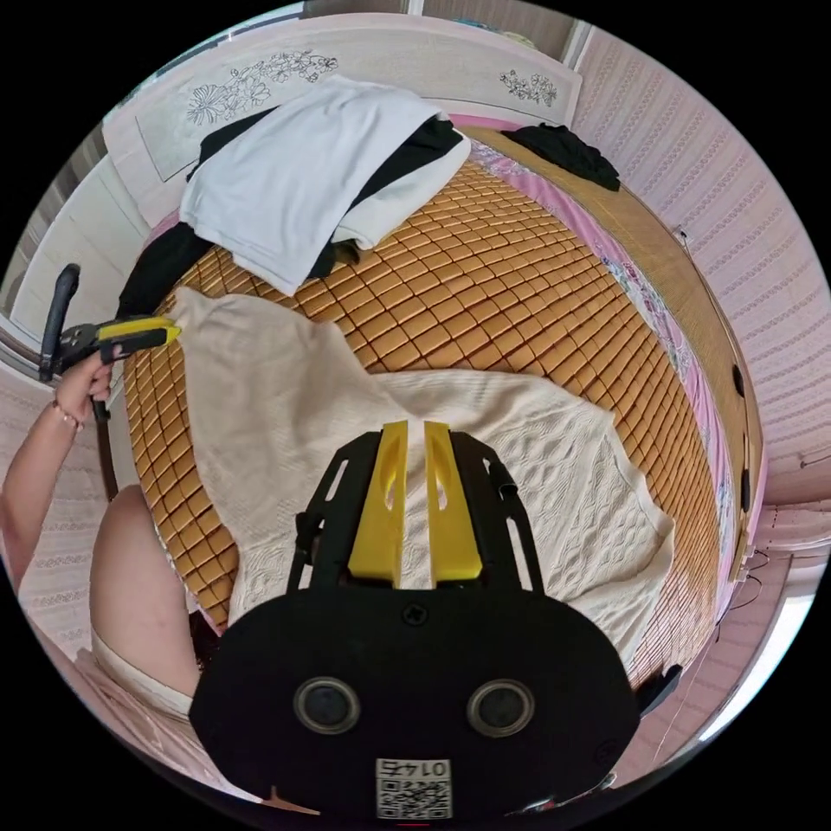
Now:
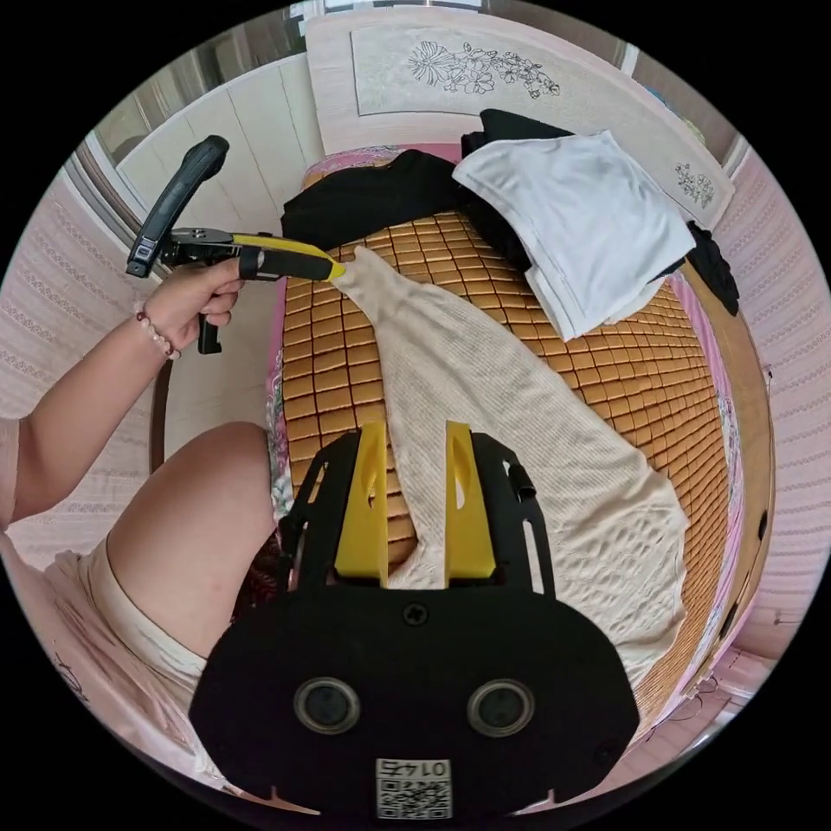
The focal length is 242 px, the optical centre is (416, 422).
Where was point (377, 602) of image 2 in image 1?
on the gripper
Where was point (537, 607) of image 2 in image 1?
on the gripper
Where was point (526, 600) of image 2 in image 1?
on the gripper
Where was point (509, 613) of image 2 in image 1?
on the gripper
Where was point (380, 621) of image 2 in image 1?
on the gripper
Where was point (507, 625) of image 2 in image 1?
on the gripper
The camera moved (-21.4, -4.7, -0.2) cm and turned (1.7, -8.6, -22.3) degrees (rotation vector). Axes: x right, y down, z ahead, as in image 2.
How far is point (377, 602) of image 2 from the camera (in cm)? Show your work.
Match in image 1: it moves with the camera, so can't triangulate
Depth by eye ~ 4.6 cm
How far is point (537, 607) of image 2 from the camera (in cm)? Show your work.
Match in image 1: it moves with the camera, so can't triangulate
Depth by eye ~ 4.3 cm
